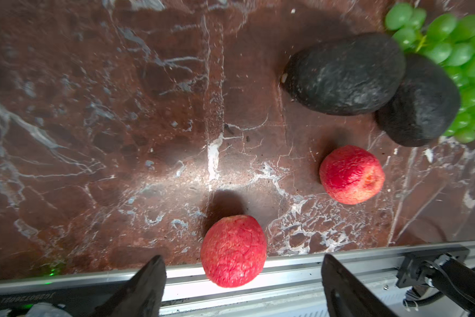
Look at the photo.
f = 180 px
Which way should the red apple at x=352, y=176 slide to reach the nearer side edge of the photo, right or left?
right
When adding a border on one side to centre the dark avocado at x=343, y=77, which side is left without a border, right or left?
left
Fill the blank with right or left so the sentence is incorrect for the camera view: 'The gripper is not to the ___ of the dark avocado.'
left
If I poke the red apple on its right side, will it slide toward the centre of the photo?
yes
